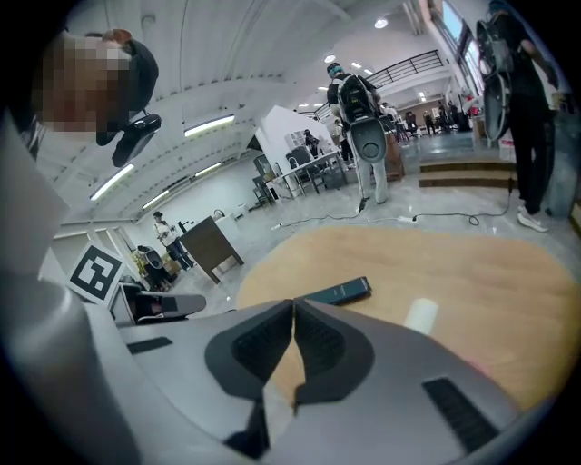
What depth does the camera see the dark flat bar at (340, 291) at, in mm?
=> about 266 mm
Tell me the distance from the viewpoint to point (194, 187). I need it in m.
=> about 4.334 m
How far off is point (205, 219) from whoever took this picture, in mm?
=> about 1419 mm
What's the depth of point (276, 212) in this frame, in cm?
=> about 341.2 cm
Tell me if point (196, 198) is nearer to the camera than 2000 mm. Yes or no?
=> no
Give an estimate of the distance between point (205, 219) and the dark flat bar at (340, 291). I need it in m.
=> about 1.633 m
